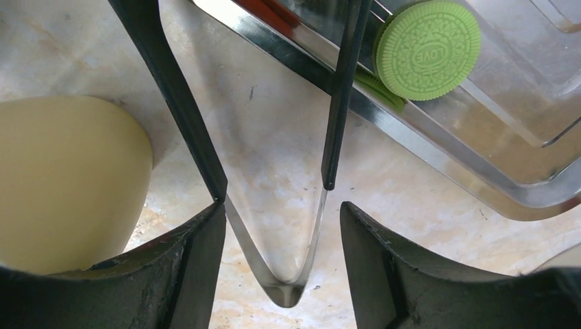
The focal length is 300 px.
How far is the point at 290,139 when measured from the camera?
166 millimetres

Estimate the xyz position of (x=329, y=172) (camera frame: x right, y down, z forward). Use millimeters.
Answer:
(21, 3, 164)

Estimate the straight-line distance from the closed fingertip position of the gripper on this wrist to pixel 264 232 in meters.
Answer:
0.058

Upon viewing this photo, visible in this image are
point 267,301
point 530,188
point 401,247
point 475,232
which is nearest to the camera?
point 401,247

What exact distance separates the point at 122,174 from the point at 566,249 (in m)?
0.294

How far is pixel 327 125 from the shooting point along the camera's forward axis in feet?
0.517

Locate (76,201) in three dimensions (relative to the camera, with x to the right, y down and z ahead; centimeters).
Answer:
(-7.2, 1.2, 9.8)

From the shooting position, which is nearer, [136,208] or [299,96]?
[136,208]

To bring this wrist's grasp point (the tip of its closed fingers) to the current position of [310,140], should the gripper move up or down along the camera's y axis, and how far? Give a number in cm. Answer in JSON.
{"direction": "up", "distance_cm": 3.5}

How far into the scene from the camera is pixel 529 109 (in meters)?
0.160

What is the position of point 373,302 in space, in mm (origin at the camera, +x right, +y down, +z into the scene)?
(26, 43, 94)

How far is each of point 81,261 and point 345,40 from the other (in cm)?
13.5

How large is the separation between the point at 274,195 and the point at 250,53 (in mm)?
85

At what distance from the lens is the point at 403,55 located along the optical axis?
136 mm

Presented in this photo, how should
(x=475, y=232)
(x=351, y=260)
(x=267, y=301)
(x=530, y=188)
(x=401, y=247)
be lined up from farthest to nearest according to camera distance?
(x=267, y=301) > (x=475, y=232) > (x=530, y=188) > (x=351, y=260) > (x=401, y=247)

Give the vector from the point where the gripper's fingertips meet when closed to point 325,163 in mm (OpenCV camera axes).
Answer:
(23, -22, 19)

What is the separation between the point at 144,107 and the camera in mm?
155

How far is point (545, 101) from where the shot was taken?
158 millimetres

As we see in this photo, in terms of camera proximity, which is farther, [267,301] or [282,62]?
[267,301]

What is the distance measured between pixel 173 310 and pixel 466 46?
15.6 cm

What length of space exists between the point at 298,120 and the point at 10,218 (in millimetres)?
121

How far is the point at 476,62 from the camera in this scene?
14.7 cm

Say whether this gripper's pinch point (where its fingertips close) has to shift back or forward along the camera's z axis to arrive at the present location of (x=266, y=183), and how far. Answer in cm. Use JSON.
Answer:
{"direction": "forward", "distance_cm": 3.2}

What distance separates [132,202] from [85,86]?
0.069 metres

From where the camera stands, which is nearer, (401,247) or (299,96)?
(401,247)

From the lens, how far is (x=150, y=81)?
148 millimetres

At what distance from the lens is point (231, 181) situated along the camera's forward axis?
0.179m
